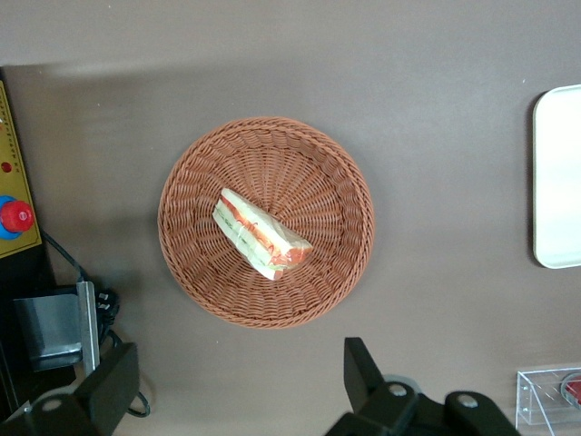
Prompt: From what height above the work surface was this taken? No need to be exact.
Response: The camera is at 53 centimetres.

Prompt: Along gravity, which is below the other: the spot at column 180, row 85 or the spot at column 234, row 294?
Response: It's the spot at column 180, row 85.

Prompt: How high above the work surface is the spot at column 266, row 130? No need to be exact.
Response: It's 5 centimetres up.

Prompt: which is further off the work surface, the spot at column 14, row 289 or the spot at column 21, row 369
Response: It's the spot at column 21, row 369.

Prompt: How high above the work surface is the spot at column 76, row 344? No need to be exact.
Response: It's 5 centimetres up.

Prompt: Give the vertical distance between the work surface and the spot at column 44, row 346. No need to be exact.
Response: It's 6 centimetres up.

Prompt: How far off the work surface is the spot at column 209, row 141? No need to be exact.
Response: Its height is 5 centimetres.

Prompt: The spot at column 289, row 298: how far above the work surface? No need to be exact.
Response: It's 2 centimetres up.

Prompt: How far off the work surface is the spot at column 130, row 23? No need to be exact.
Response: Its height is 0 centimetres.

